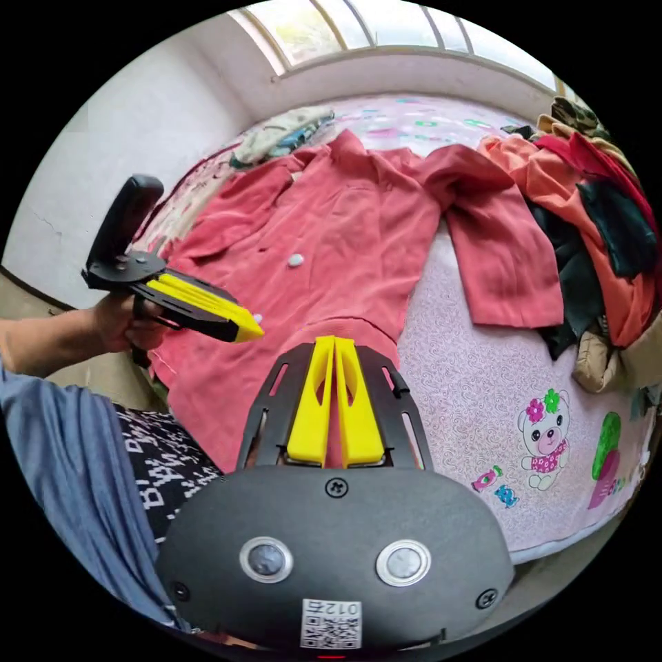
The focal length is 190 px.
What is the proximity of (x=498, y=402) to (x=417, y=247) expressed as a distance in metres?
0.263

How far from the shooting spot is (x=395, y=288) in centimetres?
26.3

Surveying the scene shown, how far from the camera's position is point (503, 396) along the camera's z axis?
0.199 metres

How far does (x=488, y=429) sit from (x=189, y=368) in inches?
21.09

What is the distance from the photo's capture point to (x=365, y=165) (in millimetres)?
334

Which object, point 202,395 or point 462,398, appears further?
point 202,395

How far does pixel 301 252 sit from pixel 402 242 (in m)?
0.182

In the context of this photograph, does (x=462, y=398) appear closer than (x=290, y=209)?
Yes

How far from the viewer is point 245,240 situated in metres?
0.421

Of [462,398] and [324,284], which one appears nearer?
[462,398]

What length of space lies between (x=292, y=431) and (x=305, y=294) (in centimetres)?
26.9

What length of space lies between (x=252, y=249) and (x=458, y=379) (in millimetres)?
461

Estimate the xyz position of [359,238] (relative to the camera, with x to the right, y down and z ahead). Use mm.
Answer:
(46, -171, 315)

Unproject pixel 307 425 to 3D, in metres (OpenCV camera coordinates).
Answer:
(-0.010, 0.033, 0.067)

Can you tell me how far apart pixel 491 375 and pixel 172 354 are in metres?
0.636

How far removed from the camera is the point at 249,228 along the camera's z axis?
1.440 ft

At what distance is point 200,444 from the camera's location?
288 millimetres

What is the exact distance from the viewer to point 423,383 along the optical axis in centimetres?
23.6

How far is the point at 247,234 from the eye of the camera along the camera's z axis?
43.3cm

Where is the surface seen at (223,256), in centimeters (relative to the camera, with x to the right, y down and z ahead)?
(-28.7, -20.7, 43.6)

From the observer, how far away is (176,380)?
0.345m
